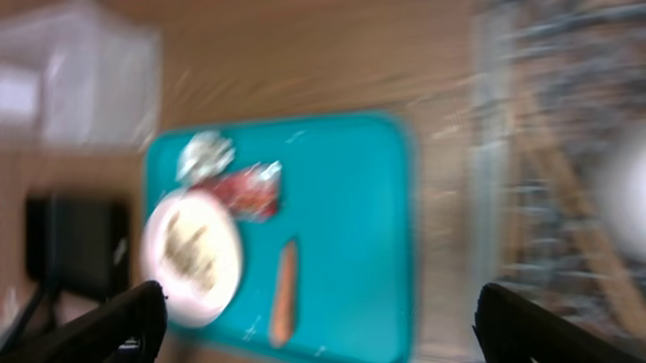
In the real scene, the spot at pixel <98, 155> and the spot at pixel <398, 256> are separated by 56.5 centimeters, point to point.
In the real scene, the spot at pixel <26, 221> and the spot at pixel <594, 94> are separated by 96.6 centimeters, point to point.
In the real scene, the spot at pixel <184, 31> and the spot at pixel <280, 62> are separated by 19.0 centimeters, point to point.
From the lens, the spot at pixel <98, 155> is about 59.9 centimeters away.
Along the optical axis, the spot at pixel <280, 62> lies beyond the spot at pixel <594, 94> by 14.4 centimeters.
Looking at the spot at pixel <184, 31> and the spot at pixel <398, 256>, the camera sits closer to the spot at pixel <398, 256>.
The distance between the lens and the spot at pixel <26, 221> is 68.9 centimeters.
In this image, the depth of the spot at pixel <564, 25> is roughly 28.5 centimeters.
